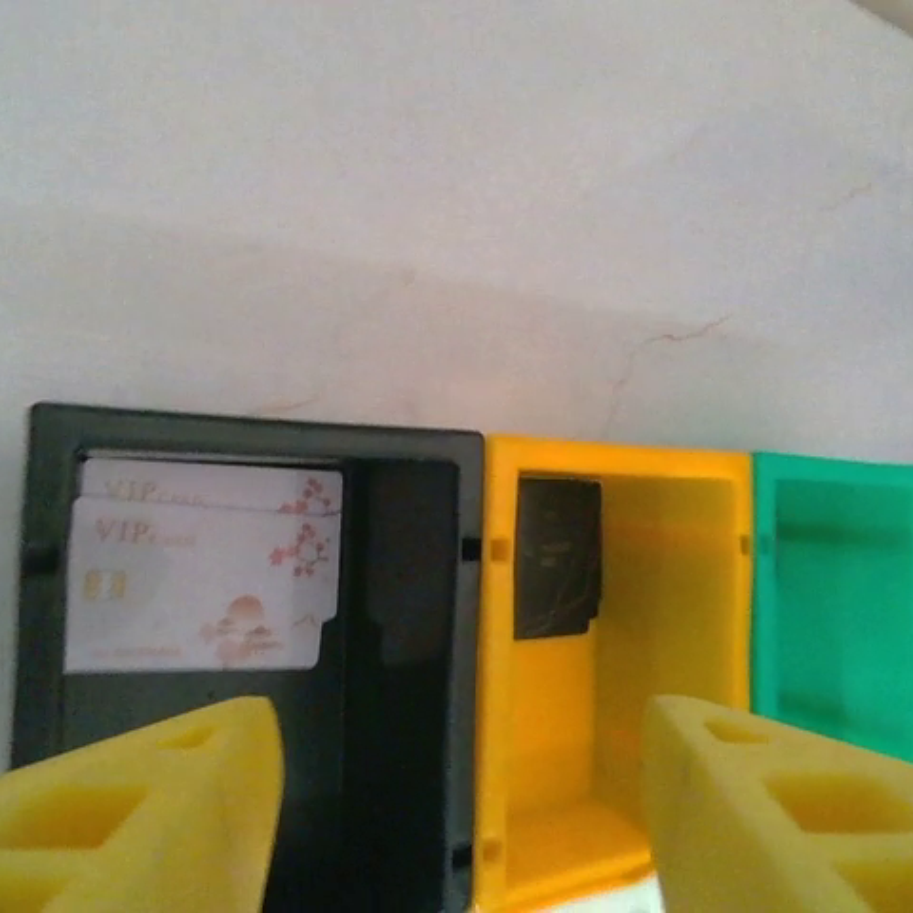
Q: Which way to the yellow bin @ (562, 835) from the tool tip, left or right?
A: right
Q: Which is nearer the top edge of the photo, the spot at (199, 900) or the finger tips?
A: the finger tips
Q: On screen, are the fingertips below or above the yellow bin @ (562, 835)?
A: above
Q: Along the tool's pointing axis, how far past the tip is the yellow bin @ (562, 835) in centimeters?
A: 13.4 centimetres
